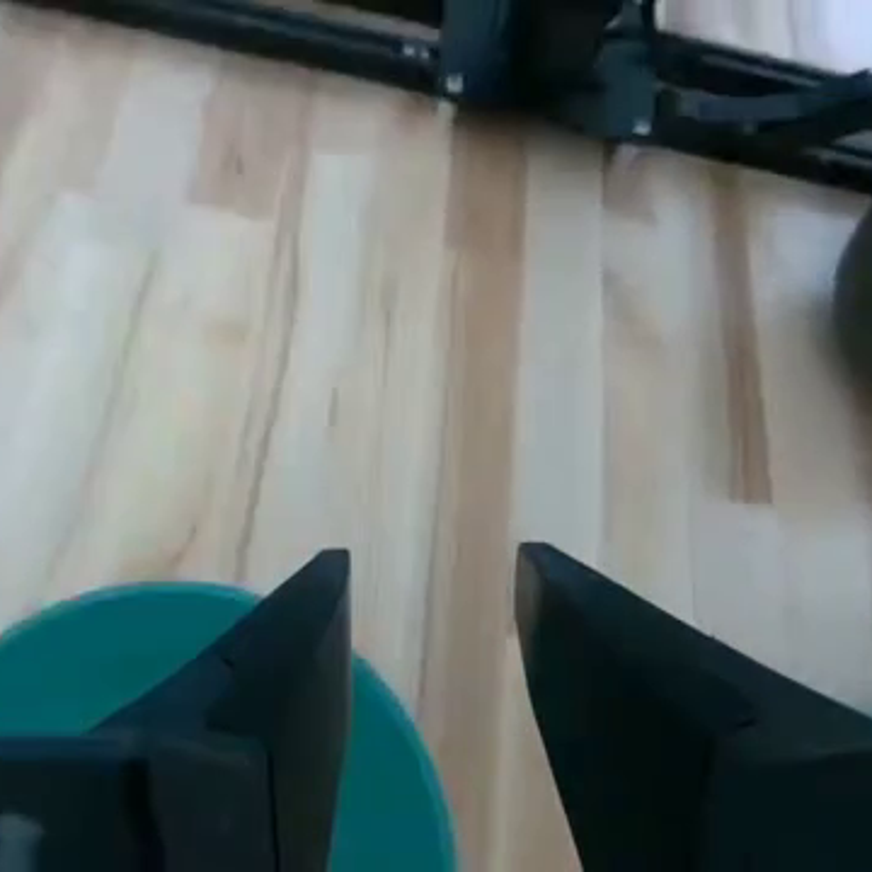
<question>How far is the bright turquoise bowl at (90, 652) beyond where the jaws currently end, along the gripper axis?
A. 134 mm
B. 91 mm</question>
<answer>B</answer>
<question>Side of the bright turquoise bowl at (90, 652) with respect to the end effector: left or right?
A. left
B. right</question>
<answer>A</answer>
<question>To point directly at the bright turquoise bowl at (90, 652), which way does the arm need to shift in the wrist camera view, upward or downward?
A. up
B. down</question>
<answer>B</answer>
